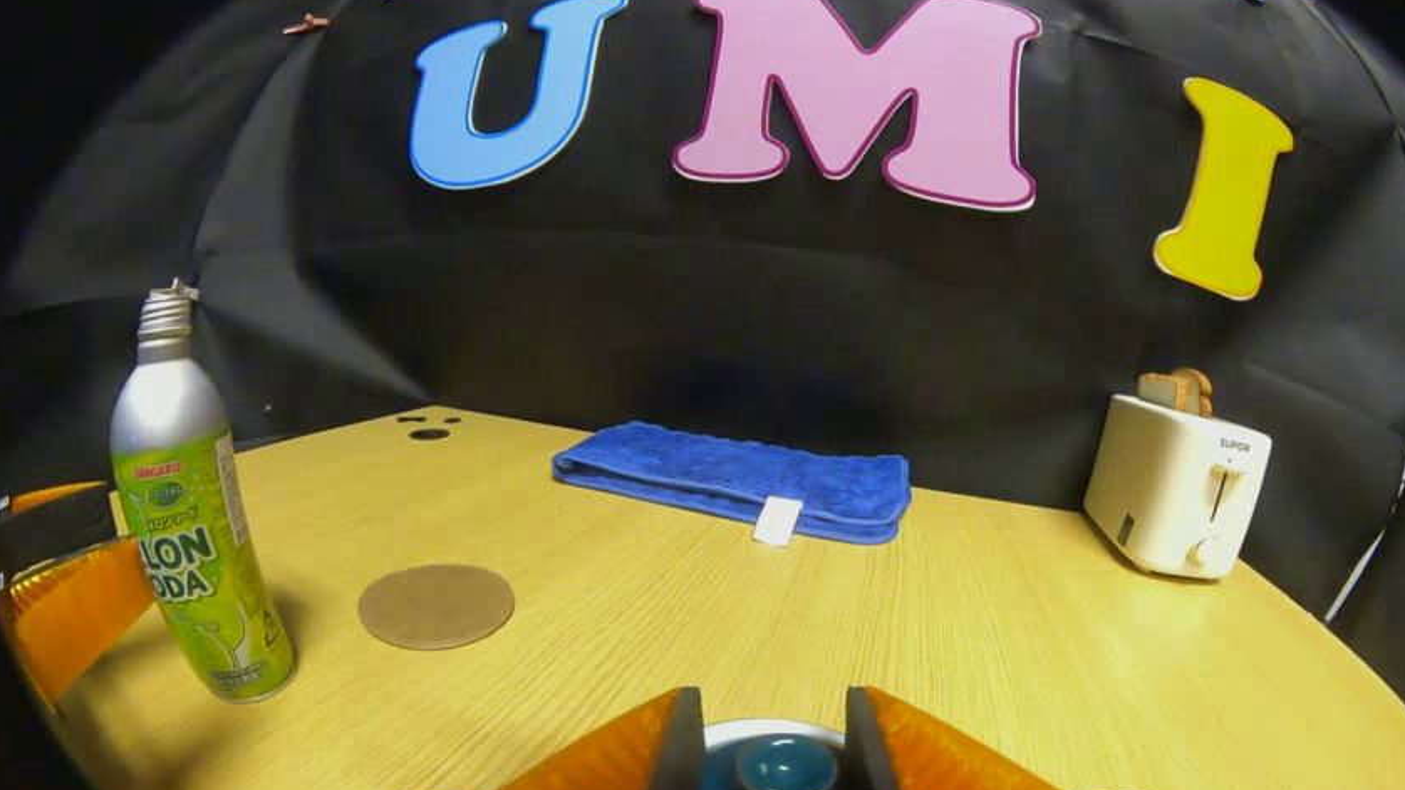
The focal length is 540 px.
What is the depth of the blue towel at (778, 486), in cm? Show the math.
Actual size ≈ 38.3 cm
Edges: (556, 457), (908, 503)
Size in pixels = sqrt((908 - 556)^2 + (503 - 457)^2) = 355 px
Depth = focal length * actual size / size in pixels = 540 * 38.3 / 355 = 58.3 cm
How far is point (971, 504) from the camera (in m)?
0.638
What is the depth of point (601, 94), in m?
0.478
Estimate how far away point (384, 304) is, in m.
0.661
